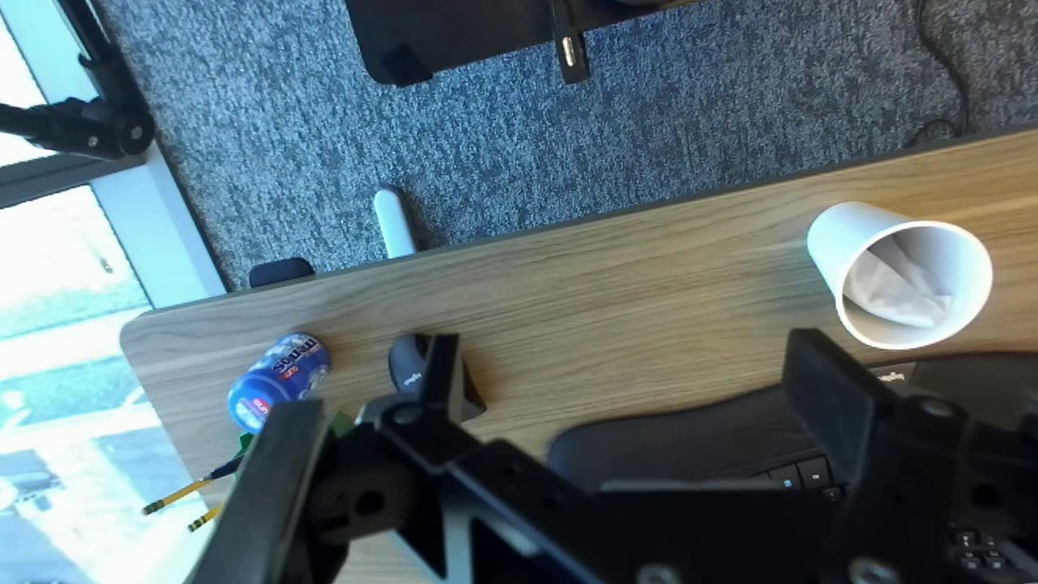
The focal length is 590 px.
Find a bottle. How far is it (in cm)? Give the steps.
Location: (286, 374)
Edge pixels: (236, 422), (319, 341)
Size in the image = √((319 - 236)² + (422 - 341)²) = 116 px
Real size ≈ 10.3 cm
Depth = focal length · real size / size in the image = 590 · 10.3 / 116 = 52.4 cm
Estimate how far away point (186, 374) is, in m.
0.629
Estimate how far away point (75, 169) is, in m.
1.268
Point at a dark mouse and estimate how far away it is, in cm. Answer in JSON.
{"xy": [409, 349], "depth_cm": 55.5}
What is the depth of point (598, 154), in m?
1.191
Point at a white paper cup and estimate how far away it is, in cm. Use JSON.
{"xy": [852, 224], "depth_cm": 42.1}
